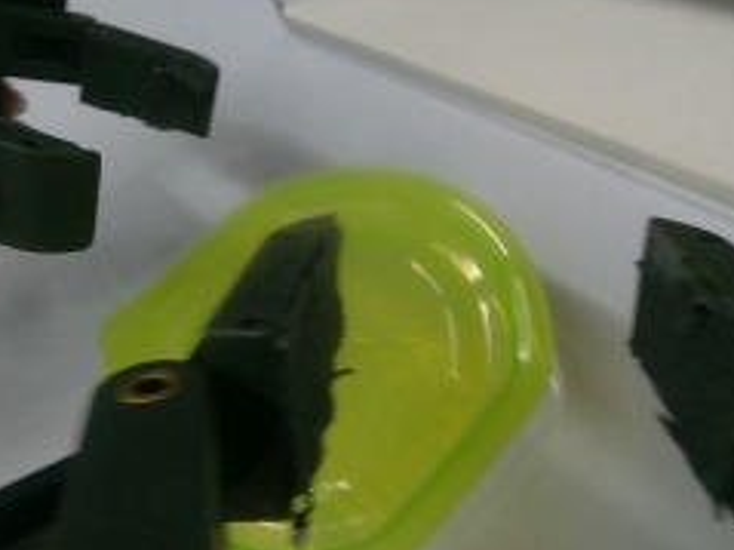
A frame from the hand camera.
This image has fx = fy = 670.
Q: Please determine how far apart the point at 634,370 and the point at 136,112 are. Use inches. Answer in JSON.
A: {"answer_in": 6.6}
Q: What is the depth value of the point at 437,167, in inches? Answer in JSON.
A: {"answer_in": 10.3}
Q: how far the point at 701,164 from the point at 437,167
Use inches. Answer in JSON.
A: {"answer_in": 3.9}
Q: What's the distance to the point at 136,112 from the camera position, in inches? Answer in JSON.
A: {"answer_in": 8.1}
